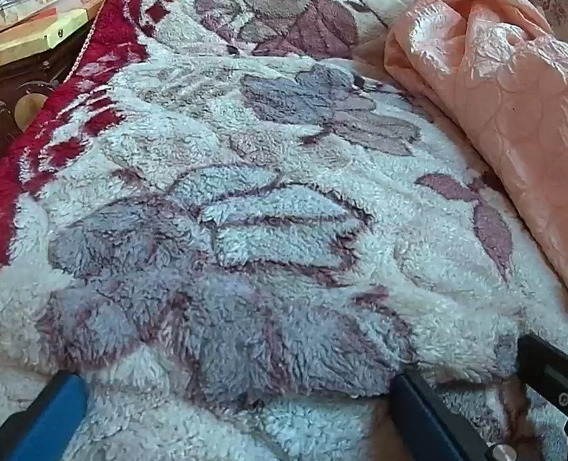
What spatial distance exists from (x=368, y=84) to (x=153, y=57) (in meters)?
0.21

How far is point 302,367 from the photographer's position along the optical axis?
0.321ft

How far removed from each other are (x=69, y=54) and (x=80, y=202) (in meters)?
0.43

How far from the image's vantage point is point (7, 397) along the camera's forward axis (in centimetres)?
8.6

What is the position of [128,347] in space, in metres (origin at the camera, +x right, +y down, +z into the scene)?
(-0.045, 0.034, 0.095)

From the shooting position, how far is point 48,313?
0.324 ft

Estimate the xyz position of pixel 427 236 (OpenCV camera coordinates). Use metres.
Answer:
(0.067, 0.001, 0.161)

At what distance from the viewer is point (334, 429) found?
9.5 cm

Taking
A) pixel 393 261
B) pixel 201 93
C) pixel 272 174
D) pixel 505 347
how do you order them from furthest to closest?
pixel 201 93 > pixel 272 174 > pixel 393 261 > pixel 505 347

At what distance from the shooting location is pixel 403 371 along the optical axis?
0.341 ft

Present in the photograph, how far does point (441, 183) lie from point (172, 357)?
17.5cm

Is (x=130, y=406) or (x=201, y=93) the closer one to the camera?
(x=130, y=406)

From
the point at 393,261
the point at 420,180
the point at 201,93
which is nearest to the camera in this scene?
the point at 393,261

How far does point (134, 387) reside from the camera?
3.71 inches

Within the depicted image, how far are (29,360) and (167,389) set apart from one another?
4.9 centimetres

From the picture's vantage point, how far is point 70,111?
0.22 metres

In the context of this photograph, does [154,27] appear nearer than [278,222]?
No

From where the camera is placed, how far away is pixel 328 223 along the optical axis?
0.15m

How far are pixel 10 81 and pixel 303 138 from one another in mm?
469

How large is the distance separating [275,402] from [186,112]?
179 mm

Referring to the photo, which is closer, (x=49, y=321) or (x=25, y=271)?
(x=49, y=321)

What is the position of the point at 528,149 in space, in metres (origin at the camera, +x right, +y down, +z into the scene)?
(0.169, -0.060, 0.205)

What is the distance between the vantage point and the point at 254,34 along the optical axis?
343mm
